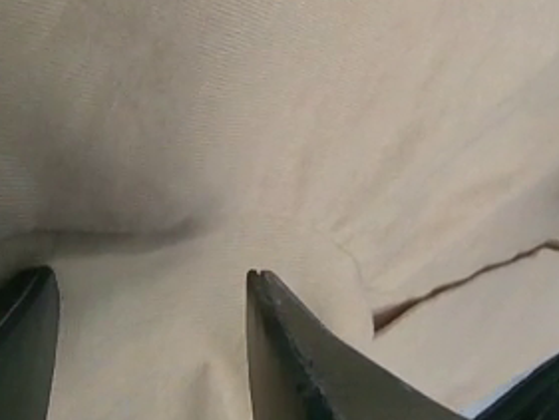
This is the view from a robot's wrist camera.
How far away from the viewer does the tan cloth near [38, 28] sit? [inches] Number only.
4.3

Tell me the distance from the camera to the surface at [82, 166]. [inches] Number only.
5.2

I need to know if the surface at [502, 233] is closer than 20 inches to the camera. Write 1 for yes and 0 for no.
1

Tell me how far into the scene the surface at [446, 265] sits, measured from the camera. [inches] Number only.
12.0

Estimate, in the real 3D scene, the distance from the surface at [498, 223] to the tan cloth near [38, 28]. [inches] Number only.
9.4

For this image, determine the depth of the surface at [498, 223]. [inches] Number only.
12.3

